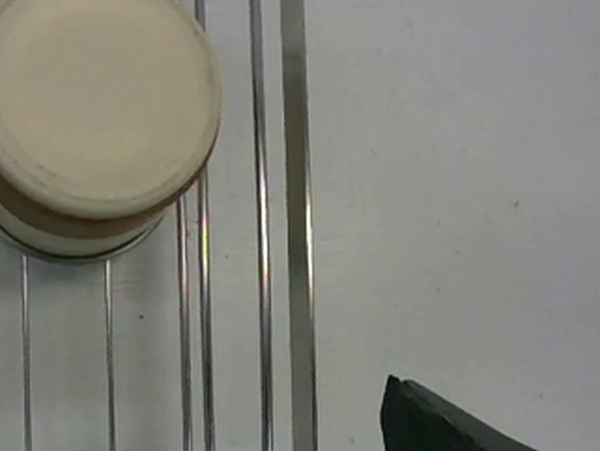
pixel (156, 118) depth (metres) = 0.191
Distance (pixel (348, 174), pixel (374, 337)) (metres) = 0.073
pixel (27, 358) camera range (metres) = 0.268
